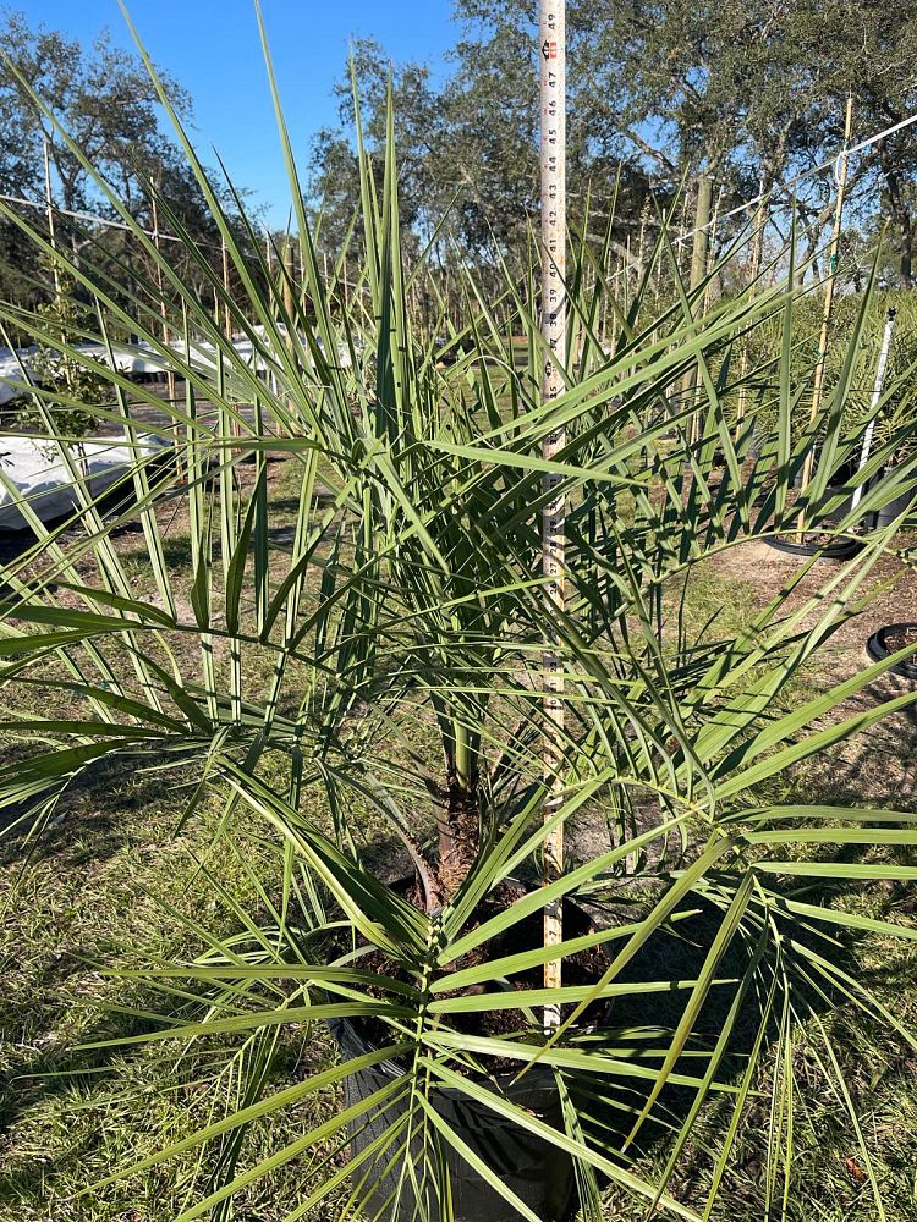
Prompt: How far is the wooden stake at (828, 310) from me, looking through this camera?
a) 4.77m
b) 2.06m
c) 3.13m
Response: a) 4.77m

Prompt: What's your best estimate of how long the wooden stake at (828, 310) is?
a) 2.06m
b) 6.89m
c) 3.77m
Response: a) 2.06m

